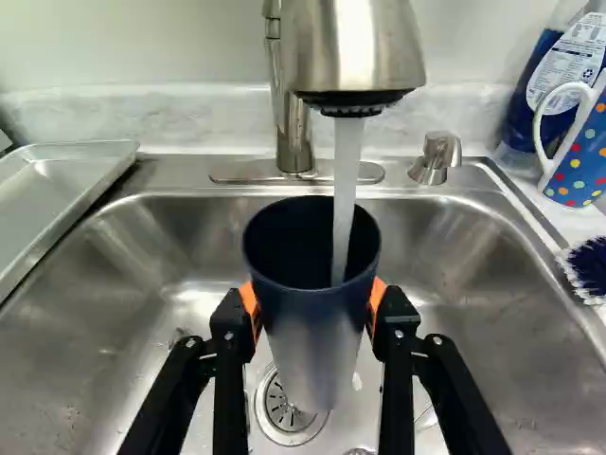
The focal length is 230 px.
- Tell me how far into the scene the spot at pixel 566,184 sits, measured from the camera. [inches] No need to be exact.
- 11 in
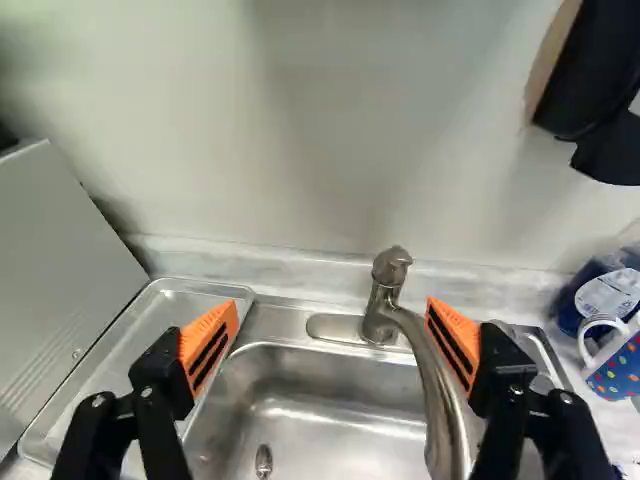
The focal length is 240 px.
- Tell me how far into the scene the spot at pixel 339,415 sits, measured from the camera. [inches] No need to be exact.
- 20 in
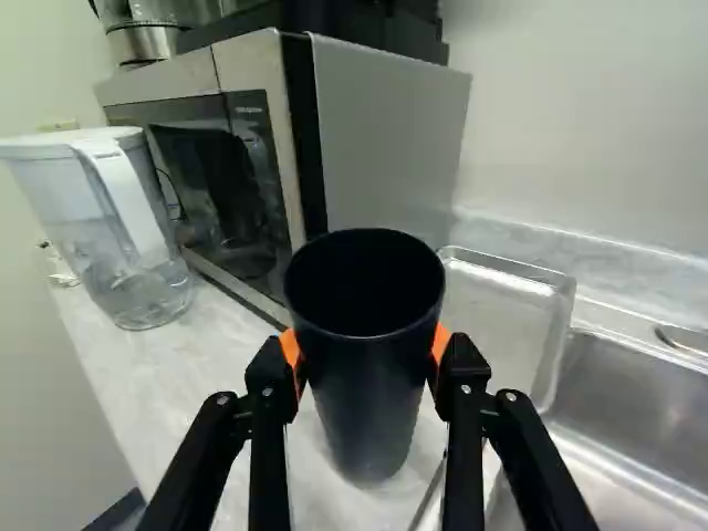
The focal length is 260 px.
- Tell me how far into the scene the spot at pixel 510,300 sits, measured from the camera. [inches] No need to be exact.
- 18 in
